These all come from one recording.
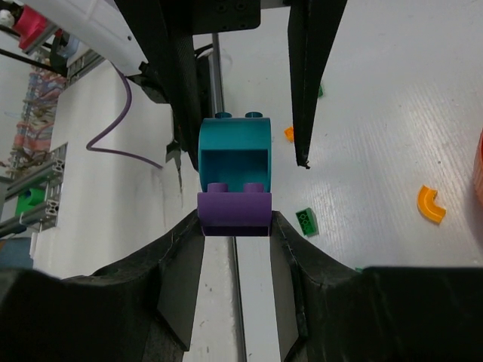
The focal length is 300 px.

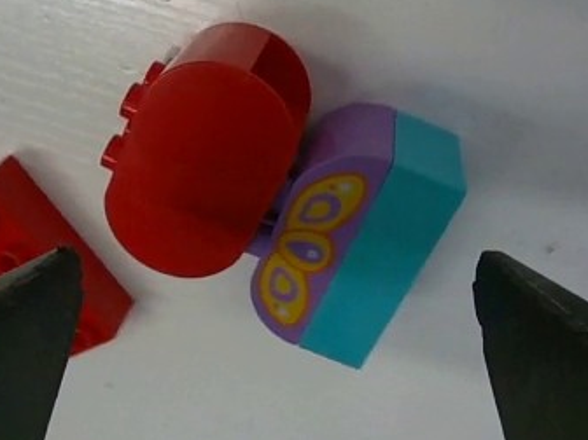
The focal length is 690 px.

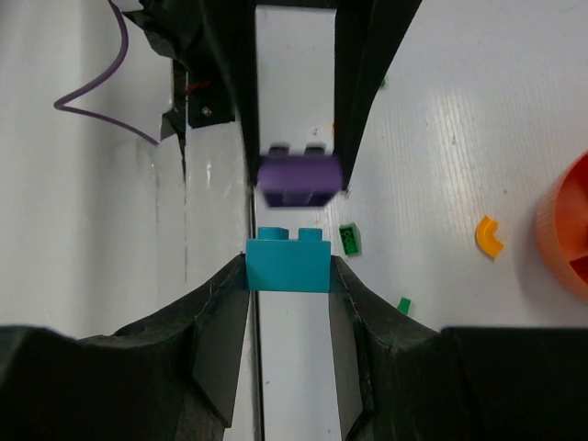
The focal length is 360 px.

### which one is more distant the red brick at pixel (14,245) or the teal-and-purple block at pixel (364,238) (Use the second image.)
the red brick

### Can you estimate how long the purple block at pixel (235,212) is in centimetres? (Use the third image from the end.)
approx. 3.1 centimetres

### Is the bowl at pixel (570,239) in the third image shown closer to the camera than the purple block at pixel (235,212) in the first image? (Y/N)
N

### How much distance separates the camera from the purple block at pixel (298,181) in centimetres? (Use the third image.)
approx. 13.5 centimetres

